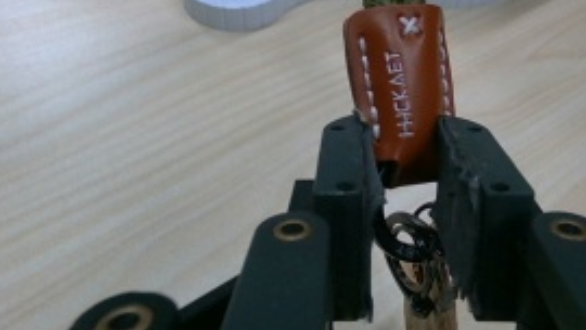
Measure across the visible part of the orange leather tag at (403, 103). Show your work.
True size ≈ 3.4 cm
Edges: (389, 7), (415, 183)
Size in pixels = √((415 - 389)² + (183 - 7)²) = 178 px
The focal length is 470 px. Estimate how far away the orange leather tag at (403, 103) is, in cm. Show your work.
Distance = focal length × true size / size in pixels = 470 × 3.4 / 178 = 9.0 cm
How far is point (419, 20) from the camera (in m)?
0.09
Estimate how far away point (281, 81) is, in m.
0.24
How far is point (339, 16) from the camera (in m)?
0.28
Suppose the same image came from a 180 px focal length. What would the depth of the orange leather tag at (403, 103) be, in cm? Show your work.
Distance = focal length × true size / size in pixels = 180 × 3.4 / 178 = 3.4 cm
